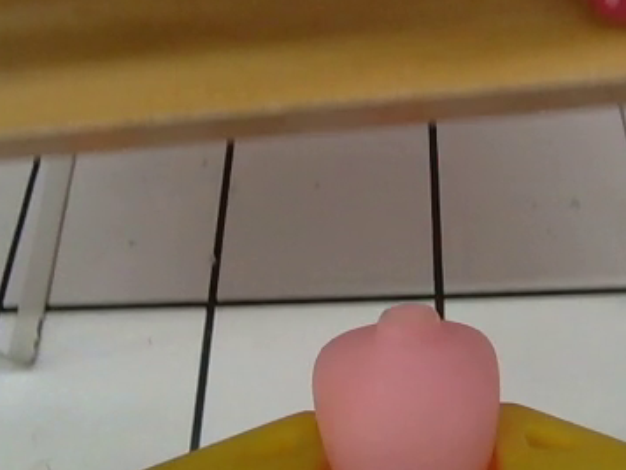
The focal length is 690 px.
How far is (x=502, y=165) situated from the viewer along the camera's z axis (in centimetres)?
31.5

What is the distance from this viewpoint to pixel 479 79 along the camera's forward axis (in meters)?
0.14

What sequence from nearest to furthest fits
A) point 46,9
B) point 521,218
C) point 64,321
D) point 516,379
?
1. point 46,9
2. point 516,379
3. point 521,218
4. point 64,321

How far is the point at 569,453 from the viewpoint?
0.242 ft

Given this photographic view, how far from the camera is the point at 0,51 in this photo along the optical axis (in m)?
0.17

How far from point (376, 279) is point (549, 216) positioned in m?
0.08

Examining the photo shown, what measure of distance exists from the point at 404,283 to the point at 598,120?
12.4cm

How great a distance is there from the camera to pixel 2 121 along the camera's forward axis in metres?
0.16

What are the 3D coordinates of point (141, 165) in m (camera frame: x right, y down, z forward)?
(-0.084, -0.035, 0.352)

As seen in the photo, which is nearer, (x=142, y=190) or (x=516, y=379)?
(x=516, y=379)

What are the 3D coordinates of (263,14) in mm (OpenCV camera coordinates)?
(-11, -52, 163)

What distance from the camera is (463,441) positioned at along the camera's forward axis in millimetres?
79

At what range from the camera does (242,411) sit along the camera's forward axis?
0.29 metres

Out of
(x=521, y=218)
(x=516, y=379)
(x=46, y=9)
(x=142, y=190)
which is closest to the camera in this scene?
(x=46, y=9)

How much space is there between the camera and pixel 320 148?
0.34 metres

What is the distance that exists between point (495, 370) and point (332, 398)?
2.0 centimetres

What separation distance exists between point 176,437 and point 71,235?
0.369ft

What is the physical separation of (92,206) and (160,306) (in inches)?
2.62

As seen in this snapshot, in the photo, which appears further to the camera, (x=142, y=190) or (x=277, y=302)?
(x=142, y=190)

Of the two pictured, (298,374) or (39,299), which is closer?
(298,374)

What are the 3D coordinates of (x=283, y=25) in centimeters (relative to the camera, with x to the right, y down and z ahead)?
(-0.7, -4.9, 16.1)

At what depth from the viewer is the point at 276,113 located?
0.15 m

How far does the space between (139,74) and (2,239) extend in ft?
0.72
